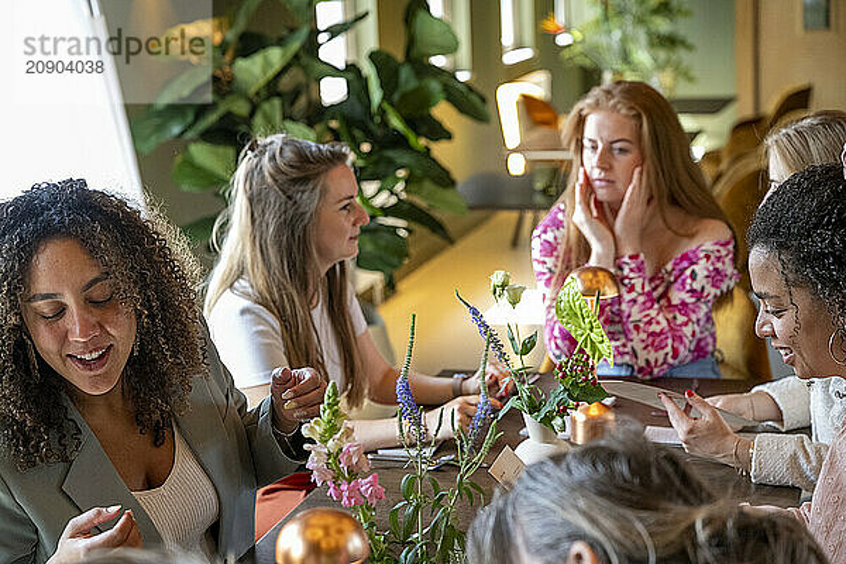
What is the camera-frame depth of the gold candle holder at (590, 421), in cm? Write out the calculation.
Edge pixels: (570, 422), (616, 422)
Actual size across the line of sight ≈ 7.5 cm
Size in pixels = 616 − 570 = 46 px
Focal length ≈ 1070 px
Distance from the camera = focal length × actual size / size in pixels = 1070 × 7.5 / 46 = 174.5 cm
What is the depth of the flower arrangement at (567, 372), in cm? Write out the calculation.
Edge pixels: (497, 271), (561, 431)
Actual size across the line of sight ≈ 26.2 cm
Size in pixels = √((561 − 497)² + (431 − 271)²) = 172 px
Distance from the camera = focal length × actual size / size in pixels = 1070 × 26.2 / 172 = 163.0 cm
